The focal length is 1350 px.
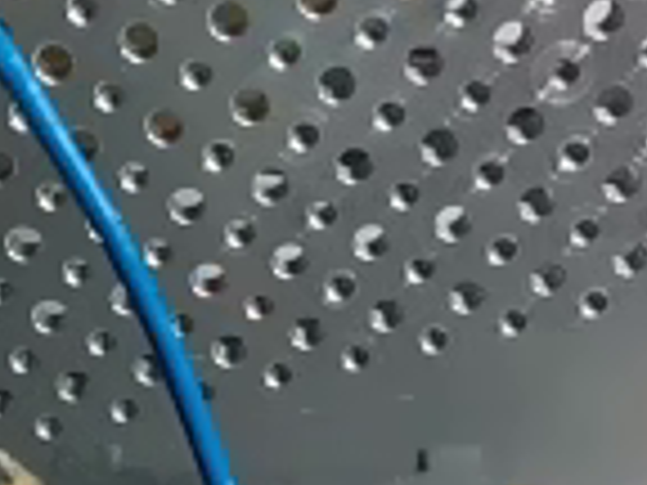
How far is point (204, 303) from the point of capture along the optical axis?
12.87 inches

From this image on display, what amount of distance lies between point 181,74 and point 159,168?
2.3 centimetres

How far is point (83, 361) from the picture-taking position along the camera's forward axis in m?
0.33

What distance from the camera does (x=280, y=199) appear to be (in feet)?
1.04

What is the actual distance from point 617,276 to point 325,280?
71 mm

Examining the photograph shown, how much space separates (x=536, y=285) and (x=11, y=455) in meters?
0.14

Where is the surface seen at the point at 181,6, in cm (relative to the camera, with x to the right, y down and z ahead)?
(-3.1, -5.1, 29.7)

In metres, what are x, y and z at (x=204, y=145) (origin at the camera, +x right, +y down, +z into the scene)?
(-0.027, -0.022, 0.311)

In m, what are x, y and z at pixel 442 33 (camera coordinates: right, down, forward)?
(0.026, -0.046, 0.305)

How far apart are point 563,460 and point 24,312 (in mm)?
145

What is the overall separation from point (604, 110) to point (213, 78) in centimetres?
9.1

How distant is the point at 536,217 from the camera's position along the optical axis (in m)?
0.33

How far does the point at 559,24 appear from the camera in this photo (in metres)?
0.31

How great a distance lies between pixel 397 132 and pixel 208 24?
0.163 ft

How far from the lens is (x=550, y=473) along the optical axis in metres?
0.36

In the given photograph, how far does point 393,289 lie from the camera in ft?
1.08

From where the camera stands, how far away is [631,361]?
34.4 centimetres

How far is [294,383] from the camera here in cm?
33.9
